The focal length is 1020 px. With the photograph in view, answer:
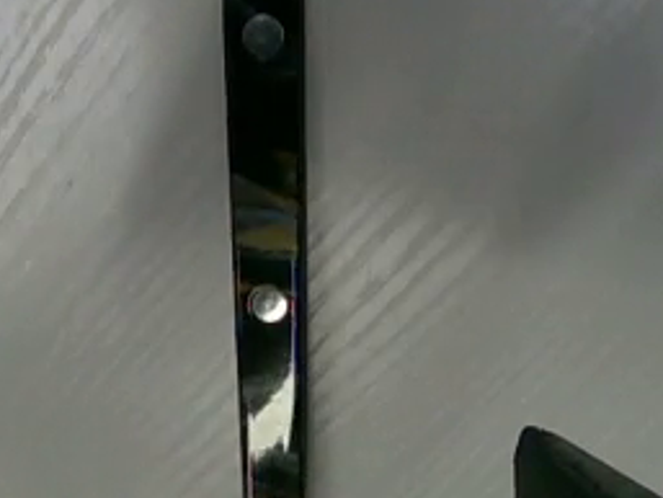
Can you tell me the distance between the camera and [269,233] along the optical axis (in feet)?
0.564

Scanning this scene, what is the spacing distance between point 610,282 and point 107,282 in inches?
3.56

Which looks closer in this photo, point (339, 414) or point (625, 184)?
point (625, 184)

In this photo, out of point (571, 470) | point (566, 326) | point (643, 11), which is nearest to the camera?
point (571, 470)

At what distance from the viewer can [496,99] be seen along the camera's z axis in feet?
0.557

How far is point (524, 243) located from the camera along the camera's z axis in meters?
0.181

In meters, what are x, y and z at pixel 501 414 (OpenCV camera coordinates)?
(0.033, 0.032, 0.196)

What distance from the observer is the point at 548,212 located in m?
0.178

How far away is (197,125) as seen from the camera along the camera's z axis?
6.79 inches

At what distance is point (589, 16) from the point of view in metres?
0.164

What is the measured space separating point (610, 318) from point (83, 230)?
96mm

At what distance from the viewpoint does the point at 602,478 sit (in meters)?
0.122

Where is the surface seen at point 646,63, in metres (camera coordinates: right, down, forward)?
(0.049, -0.029, 0.167)

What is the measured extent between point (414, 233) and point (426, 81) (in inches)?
1.06

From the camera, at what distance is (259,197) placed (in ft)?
0.555

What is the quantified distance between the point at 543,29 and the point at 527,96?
1.1 cm

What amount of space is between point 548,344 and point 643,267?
0.071 ft

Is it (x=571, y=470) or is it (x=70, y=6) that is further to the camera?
(x=70, y=6)

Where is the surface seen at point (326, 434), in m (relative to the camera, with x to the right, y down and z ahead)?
(-0.001, 0.037, 0.199)

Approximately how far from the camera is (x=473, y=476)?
0.665ft

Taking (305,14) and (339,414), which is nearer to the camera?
(305,14)

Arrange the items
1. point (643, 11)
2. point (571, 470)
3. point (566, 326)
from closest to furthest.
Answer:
1. point (571, 470)
2. point (643, 11)
3. point (566, 326)

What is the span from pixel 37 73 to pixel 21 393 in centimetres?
6.6
